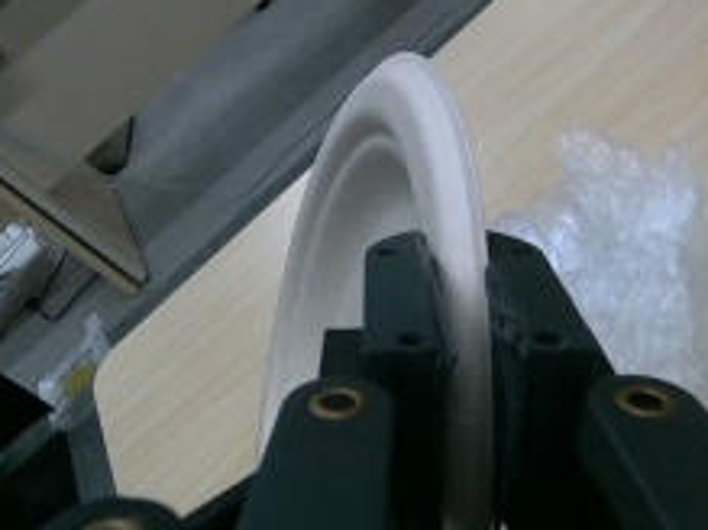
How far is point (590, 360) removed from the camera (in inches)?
2.99

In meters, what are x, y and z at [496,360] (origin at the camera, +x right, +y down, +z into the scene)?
(0.018, 0.012, 0.087)

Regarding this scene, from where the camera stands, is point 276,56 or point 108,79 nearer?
point 108,79

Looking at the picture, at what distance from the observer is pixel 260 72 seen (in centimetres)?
214.8

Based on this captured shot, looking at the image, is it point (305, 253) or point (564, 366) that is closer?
point (564, 366)

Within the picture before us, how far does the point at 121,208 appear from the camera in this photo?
2.106 m

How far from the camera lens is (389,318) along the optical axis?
83mm

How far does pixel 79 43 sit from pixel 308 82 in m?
0.650

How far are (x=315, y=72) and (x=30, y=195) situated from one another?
81.1 cm

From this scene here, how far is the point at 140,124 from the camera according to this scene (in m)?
2.415

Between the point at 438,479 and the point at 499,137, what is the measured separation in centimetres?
32.4

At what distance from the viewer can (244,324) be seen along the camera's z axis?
0.410m

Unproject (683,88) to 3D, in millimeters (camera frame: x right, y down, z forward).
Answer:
(161, -86, 331)

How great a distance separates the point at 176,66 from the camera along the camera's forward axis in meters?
1.581

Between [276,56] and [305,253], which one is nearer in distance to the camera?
[305,253]

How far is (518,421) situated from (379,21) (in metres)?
1.979

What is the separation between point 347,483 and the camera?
61 mm
